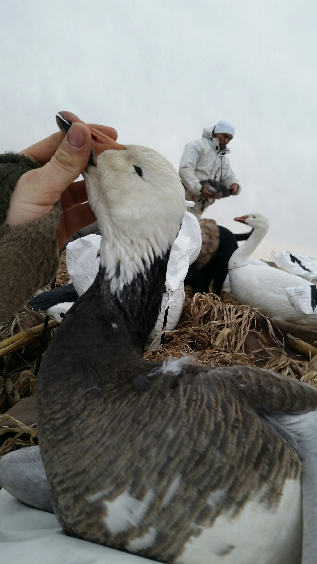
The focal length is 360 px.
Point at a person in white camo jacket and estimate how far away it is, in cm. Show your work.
Location: (208, 166)
Edge pixels: (194, 214), (222, 119)
Size in the image = sqrt((222 - 194)**2 + (214 - 119)**2) = 99 px
Actual size ~ 85.0 cm
Distance from the camera = focal length * actual size / size in the image = 360 * 85.0 / 99 = 309.1 cm
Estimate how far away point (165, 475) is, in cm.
58.4
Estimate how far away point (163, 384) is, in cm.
66.7
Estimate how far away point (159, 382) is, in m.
0.67
